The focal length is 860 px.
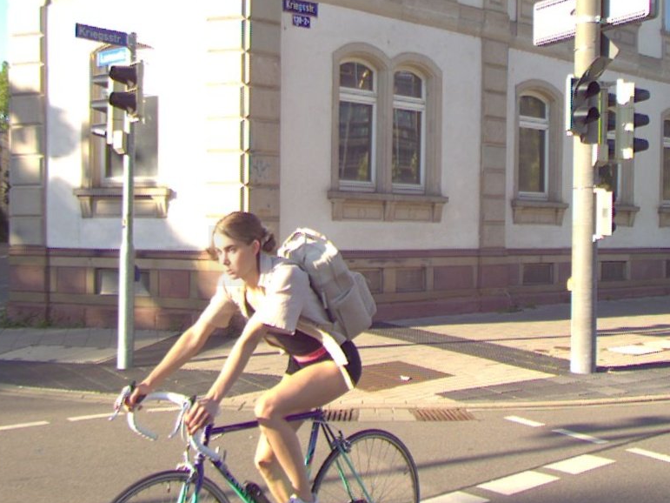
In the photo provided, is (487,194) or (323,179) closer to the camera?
(323,179)

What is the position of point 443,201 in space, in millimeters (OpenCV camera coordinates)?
(1734, -765, 13626)

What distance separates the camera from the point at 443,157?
13710 millimetres

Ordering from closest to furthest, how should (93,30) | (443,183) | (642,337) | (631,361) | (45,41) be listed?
1. (93,30)
2. (631,361)
3. (642,337)
4. (45,41)
5. (443,183)

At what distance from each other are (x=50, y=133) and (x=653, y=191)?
12049mm

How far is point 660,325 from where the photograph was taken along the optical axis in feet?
41.8

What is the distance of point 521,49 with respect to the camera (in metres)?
15.1

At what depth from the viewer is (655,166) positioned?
1784 centimetres

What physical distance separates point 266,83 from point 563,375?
17.5ft

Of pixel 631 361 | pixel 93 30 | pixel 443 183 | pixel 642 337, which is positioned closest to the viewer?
pixel 93 30

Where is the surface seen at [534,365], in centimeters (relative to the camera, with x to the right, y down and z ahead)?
(221, 121, 951)

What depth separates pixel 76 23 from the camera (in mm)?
8902

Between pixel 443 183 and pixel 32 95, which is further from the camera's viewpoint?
pixel 443 183

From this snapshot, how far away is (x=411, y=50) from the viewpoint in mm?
13164

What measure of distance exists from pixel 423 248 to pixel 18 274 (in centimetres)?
604

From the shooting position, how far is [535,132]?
15.7 meters

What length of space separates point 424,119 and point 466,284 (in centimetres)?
267

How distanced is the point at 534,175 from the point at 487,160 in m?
2.06

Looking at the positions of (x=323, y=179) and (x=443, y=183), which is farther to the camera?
(x=443, y=183)

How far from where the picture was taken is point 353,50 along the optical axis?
496 inches

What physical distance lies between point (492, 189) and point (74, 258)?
6707mm

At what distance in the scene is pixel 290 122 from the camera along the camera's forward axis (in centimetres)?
1184

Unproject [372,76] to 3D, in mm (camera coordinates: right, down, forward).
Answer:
(569, -2550, 12975)
